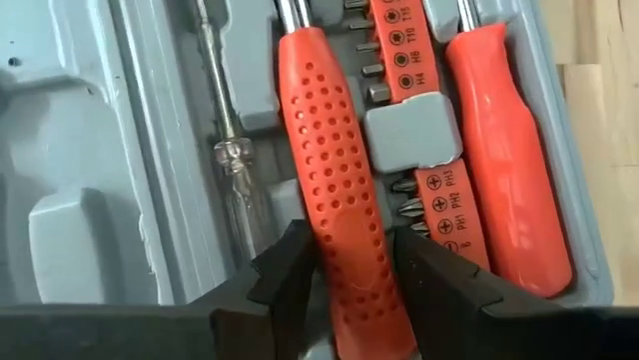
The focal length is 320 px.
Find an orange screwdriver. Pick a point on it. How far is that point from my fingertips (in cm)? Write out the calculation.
Where the fingertips would meet: at (352, 240), depth: about 11.0 cm
Orange screwdriver: at (504, 171), depth: about 9.5 cm
Forward = object depth - fingertip depth = 9.5 - 11.0 = -1.5 cm
Right of the fingertips: about 4.4 cm
Down from the fingertips: about -2.3 cm
Distance = sqrt(forward^2 + right^2 + down^2) = sqrt((-1.5)^2 + 4.4^2 + (-2.3)^2) = 5.2 cm
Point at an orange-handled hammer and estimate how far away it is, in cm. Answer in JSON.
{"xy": [334, 150], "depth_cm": 9.3}
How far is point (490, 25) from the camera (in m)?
0.097
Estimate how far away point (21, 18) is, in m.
0.094
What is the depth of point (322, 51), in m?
0.095
